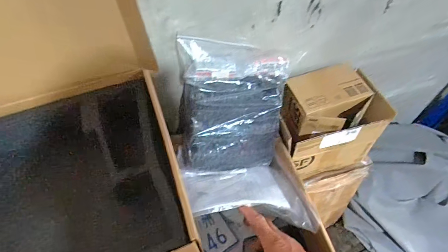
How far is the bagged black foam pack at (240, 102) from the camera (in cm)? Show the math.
Edges: (227, 41), (227, 170)
True span ≈ 23.9 cm
Span in pixels = 170 − 41 = 129 px
Focal length ≈ 280 px
Depth = focal length × true span ÷ span in pixels = 280 × 23.9 ÷ 129 = 51.9 cm
